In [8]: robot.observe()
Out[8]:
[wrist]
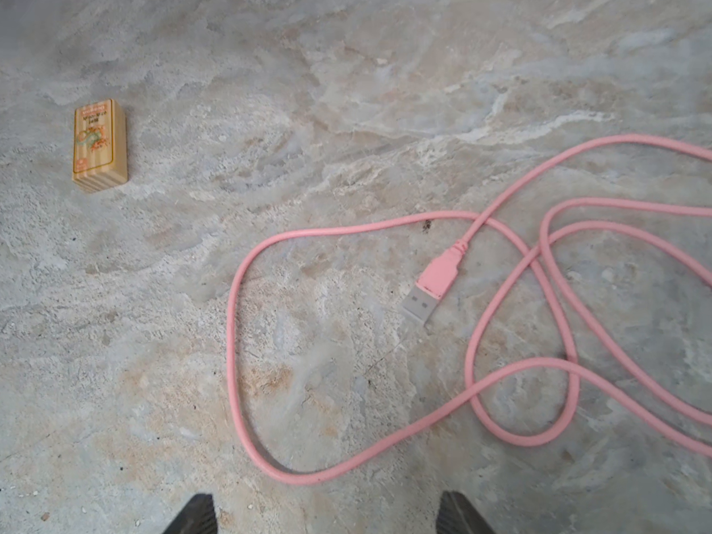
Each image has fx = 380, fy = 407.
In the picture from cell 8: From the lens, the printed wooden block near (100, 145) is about 24 cm away.
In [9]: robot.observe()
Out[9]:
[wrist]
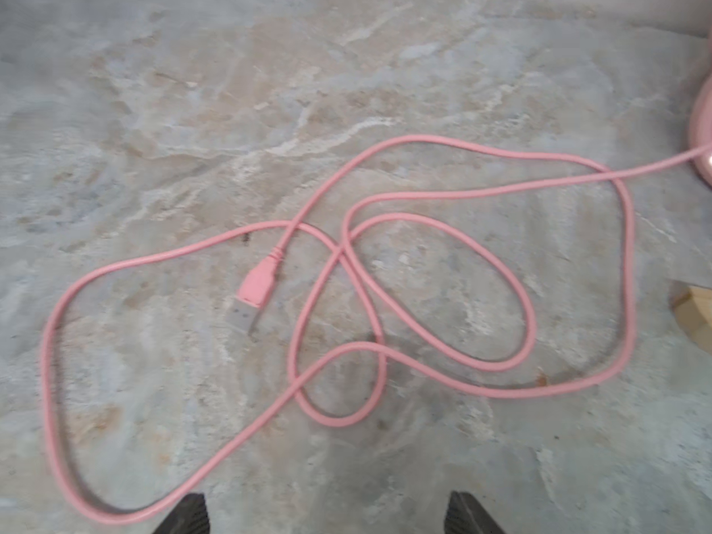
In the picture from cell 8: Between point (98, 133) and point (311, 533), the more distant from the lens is point (98, 133).
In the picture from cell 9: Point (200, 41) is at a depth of 30 cm.
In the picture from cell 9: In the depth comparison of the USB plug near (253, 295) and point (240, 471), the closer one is point (240, 471).
